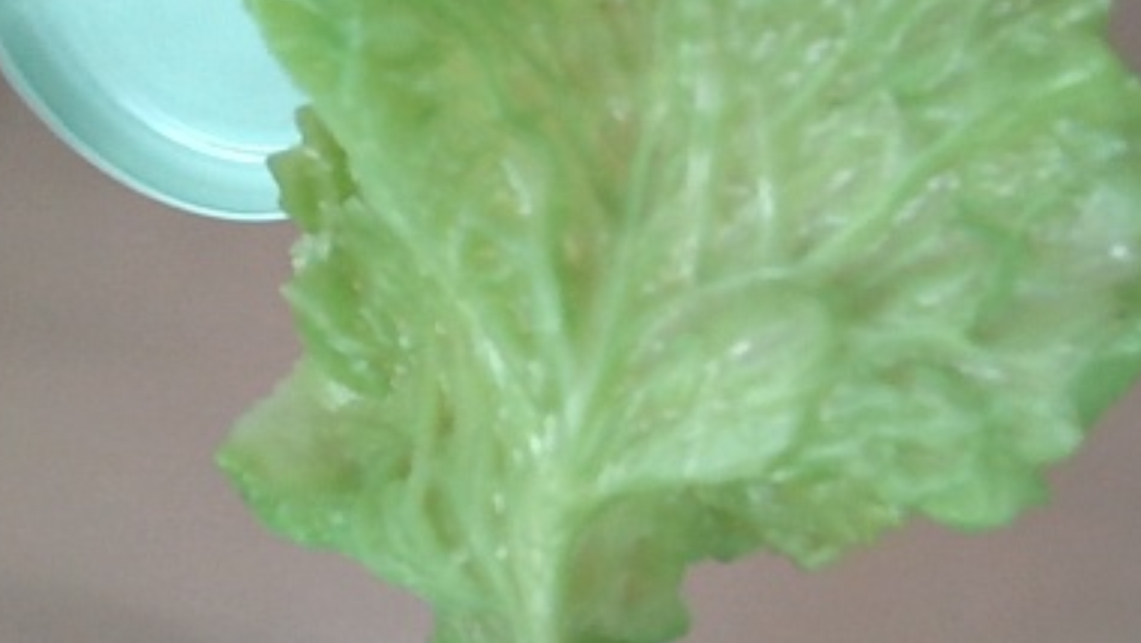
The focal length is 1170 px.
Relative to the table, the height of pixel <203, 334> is 0.0 centimetres.
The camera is 41.4 centimetres above the table.
